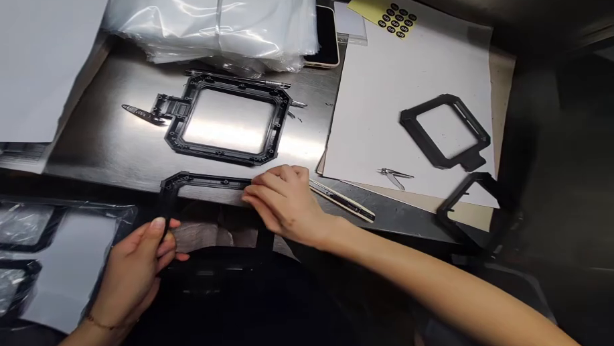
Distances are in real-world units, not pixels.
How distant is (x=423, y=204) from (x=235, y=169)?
11.78 inches

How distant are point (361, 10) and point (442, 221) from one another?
19.27 inches

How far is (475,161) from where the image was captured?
16.52 inches

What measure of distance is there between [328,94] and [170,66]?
23.8cm

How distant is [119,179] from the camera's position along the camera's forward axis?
0.698 ft

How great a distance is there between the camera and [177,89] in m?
0.224

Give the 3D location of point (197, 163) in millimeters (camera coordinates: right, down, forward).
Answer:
(-136, -13, 247)

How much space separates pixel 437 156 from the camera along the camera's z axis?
1.283 ft

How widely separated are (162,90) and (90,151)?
0.429 ft

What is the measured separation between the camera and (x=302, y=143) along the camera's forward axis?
304mm

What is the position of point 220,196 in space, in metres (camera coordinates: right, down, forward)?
(-0.108, 0.040, 0.262)

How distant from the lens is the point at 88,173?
20.1 centimetres

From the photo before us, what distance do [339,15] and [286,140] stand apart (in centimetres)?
31.8

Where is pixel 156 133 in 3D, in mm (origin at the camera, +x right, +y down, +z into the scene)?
(-187, -63, 227)

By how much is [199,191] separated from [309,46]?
11.18 inches

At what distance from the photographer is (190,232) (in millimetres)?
510

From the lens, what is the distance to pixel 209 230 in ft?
1.633

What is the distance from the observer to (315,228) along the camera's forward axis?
9.05 inches
